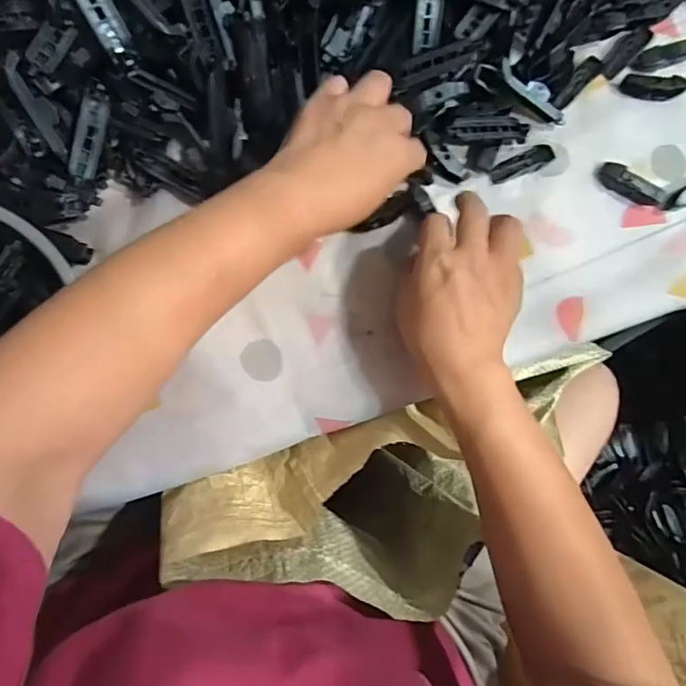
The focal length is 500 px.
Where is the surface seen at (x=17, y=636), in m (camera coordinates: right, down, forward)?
(-0.119, 0.107, 0.179)

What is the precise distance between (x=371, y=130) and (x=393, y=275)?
124 mm

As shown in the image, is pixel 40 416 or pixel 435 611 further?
pixel 435 611

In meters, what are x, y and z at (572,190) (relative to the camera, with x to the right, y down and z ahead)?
(0.185, -0.125, 0.414)

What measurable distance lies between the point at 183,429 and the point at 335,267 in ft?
0.554

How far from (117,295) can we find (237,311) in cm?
14.5

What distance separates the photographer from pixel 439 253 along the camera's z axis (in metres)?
0.328

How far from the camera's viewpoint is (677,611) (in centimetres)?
44.8

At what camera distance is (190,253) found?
0.250m

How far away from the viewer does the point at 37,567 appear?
7.37 inches

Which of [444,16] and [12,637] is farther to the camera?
[444,16]

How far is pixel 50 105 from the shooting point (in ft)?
1.111

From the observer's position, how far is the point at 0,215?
0.308 meters

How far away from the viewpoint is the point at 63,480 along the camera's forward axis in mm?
221

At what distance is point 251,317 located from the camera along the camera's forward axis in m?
0.377

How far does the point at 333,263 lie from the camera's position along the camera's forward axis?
0.394 metres

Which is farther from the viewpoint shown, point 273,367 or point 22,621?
point 273,367

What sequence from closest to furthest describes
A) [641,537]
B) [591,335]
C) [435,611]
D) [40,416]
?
[40,416]
[435,611]
[591,335]
[641,537]

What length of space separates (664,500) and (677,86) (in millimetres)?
603

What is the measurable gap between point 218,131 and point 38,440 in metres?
0.252

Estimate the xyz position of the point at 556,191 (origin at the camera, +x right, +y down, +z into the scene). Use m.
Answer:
(0.173, -0.123, 0.413)

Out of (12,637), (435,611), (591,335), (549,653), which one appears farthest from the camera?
(591,335)

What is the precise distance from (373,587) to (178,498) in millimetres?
154
